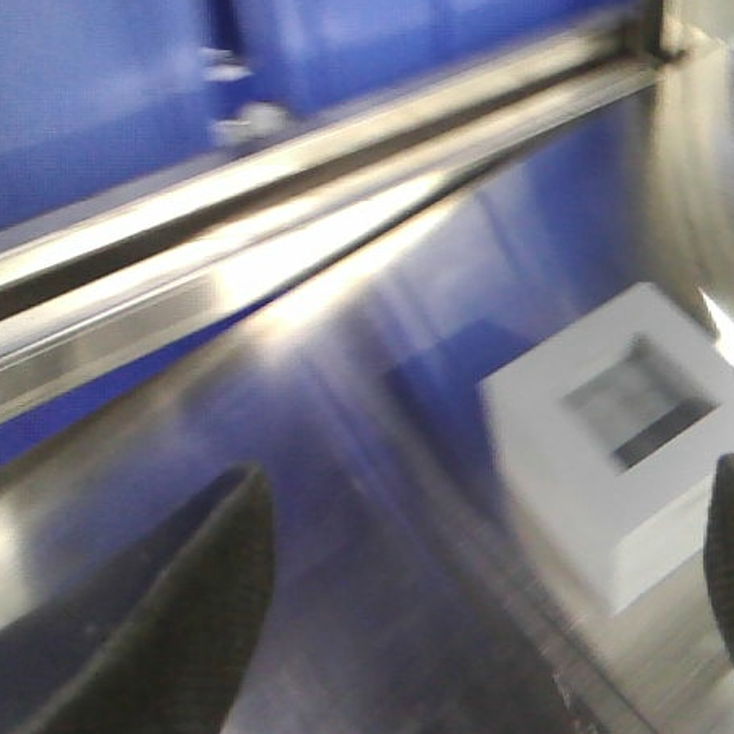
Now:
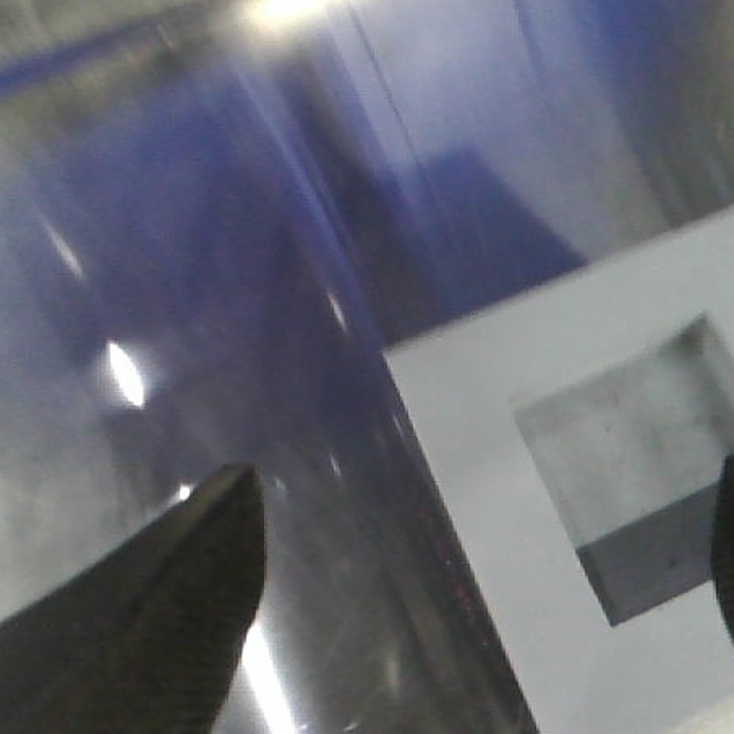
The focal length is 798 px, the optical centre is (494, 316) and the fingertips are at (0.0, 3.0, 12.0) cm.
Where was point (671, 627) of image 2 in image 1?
[655, 462]
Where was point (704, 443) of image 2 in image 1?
[655, 397]
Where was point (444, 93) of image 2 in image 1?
[458, 298]
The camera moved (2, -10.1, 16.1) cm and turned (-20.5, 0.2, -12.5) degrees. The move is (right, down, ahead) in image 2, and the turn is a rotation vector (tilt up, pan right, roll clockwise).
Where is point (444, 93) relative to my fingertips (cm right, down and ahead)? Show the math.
Match in image 1: (458, 298)
Lens distortion: small
With the camera's turn undone = (458, 298) rotated by (20.5, -0.2, 12.5) degrees = (490, -9)
Parallax in y = -9 − 93 = -102 px
Pixels from centre = -9 − 316 = -325 px
Depth = (focal length × move down − pixels from centre × move ahead) ÷ parallax = (798 × (-10.1) − (-325) × 16.1) ÷ (-102) = (-8059.8 − (-5232.5)) ÷ (-102) = -2827.3 ÷ (-102) = 27.7 cm
Right of the camera = (x − centre x) × depth ÷ focal length = (444 − 494) × 27.7 ÷ 798 = -1.7 cm
Down from the camera = (y − centre y) × depth ÷ focal length = (93 − 316) × 27.7 ÷ 798 = -7.7 cm
From the fingertips = (right, down, depth) − fingertips = (-1.7, -7.7, 27.7) − (0.0, 3.0, 12.0) = (-1.7, -10.7, 15.7) cm
Would the fingertips close on that exact spot? no
